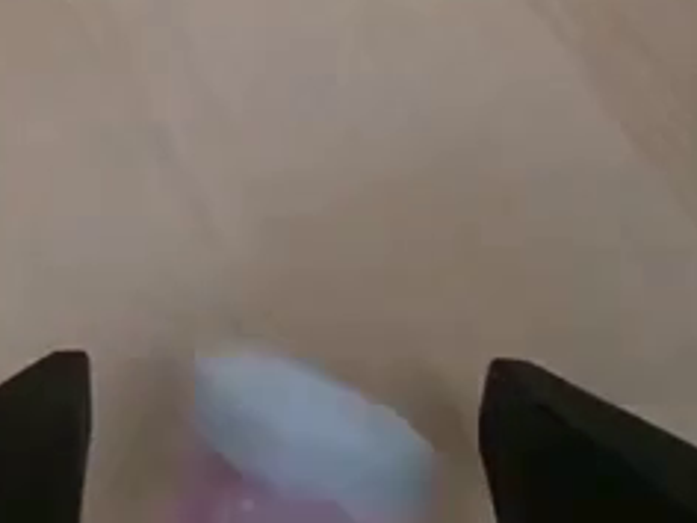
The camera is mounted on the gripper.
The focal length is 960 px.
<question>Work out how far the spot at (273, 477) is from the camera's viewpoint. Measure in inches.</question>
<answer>roughly 4.6in</answer>
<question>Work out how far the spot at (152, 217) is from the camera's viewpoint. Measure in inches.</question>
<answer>roughly 4.6in</answer>
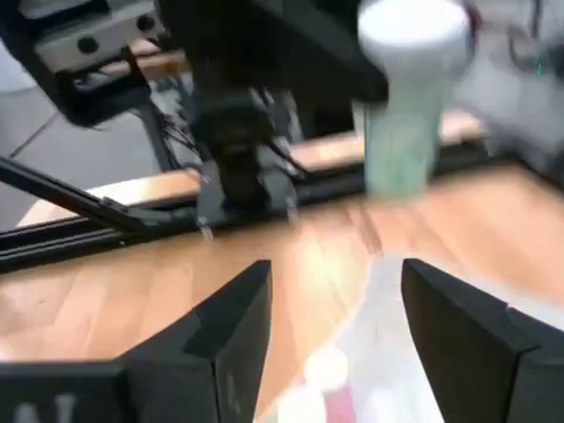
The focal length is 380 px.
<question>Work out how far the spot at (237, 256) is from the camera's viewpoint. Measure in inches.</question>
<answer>roughly 17.2in</answer>
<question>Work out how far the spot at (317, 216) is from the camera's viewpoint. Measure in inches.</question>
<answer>roughly 18.7in</answer>
